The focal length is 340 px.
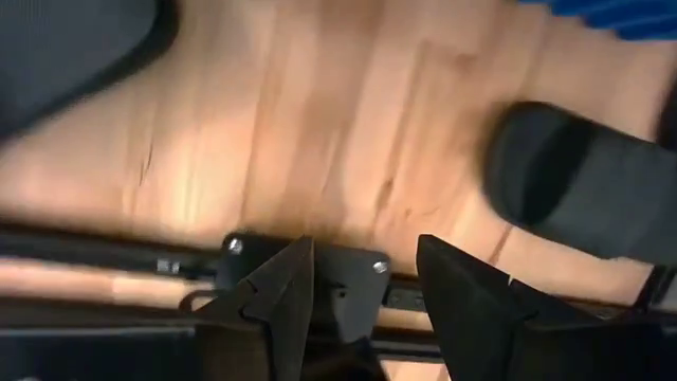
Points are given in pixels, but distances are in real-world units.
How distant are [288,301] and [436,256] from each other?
4.1 cm

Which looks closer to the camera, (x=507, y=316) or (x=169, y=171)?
(x=507, y=316)

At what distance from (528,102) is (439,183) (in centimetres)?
9.3

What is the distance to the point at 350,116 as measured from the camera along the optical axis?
0.242 m

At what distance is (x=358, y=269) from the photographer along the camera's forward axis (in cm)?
26.0

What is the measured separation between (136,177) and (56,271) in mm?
87

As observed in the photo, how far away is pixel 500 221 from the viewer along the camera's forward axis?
294mm

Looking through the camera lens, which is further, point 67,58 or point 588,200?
point 588,200

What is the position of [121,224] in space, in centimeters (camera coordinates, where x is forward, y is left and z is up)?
(23.0, 14.9, -2.1)

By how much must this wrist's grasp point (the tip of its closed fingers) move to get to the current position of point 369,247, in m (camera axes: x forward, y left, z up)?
(0.166, -0.013, -0.024)

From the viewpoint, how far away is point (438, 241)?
0.099 metres

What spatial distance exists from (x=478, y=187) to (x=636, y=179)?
119 mm

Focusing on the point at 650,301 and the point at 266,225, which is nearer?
the point at 266,225

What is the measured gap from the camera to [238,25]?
8.26 inches

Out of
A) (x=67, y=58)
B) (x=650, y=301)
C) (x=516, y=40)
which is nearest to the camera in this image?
(x=67, y=58)

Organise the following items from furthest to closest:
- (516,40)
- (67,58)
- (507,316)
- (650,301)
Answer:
(650,301), (516,40), (67,58), (507,316)

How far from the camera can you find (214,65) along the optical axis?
0.699 ft

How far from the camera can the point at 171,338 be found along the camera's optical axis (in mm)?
34

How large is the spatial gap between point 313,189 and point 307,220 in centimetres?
2.4

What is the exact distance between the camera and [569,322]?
0.057m

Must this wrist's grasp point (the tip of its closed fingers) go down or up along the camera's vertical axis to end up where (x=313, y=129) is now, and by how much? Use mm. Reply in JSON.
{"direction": "up", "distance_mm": 63}

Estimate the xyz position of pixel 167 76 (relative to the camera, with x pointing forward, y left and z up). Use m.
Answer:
(0.209, 0.107, 0.072)

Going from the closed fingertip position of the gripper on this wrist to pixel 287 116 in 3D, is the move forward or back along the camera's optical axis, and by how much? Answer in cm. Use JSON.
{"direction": "forward", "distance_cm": 12.3}

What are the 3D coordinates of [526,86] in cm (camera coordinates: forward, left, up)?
(26.4, -14.4, 8.3)

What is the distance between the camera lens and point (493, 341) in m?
0.065

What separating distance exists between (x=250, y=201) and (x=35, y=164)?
131 mm

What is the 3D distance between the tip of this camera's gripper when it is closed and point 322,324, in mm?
107
